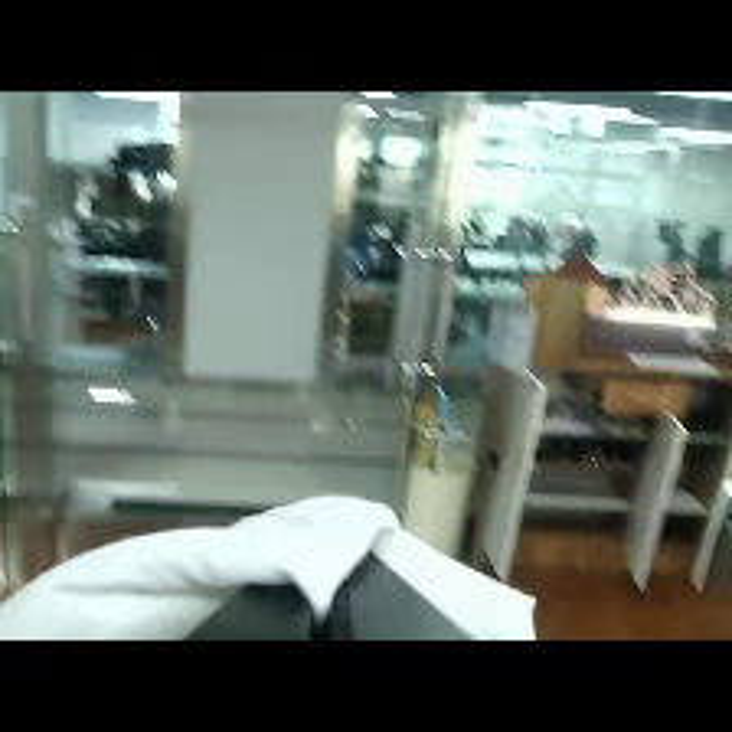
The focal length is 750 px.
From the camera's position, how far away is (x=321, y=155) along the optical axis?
189.2cm

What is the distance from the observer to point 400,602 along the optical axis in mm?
146

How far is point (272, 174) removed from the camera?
1897 mm

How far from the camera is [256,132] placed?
1.86 m

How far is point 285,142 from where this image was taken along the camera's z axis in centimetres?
187.5

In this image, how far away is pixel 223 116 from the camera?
1.84 m

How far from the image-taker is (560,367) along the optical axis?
2242 millimetres
